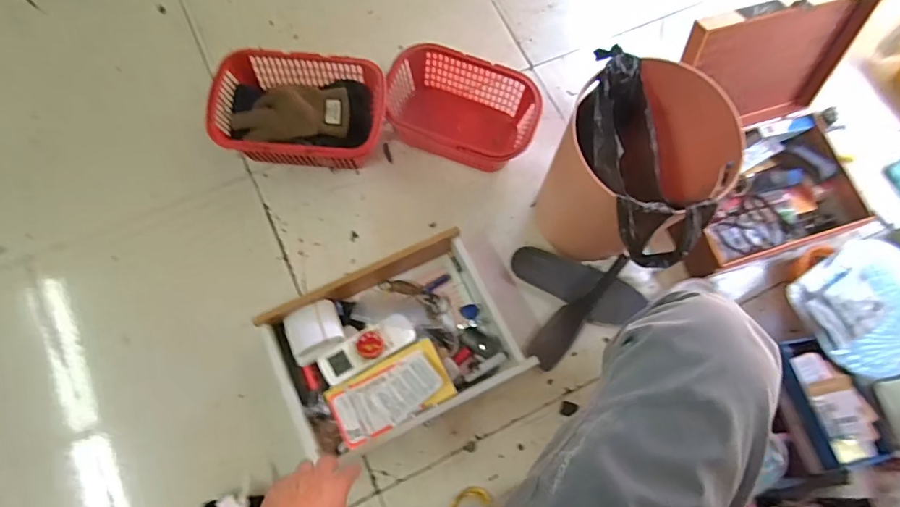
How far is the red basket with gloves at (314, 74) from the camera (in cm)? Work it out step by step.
Endpoints: (207, 101), (385, 116)
Physical span ≈ 32.1 cm
Span in pixels = √((385 - 207)² + (116 - 101)²) = 179 px
Focal length ≈ 490 px
Distance = focal length · physical span / span in pixels = 490 · 32.1 / 179 = 87.9 cm
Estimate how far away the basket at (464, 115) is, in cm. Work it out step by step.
Endpoints: (386, 77), (537, 128)
Physical span ≈ 29.7 cm
Span in pixels = √((537 - 386)² + (128 - 77)²) = 159 px
Distance = focal length · physical span / span in pixels = 490 · 29.7 / 159 = 91.5 cm
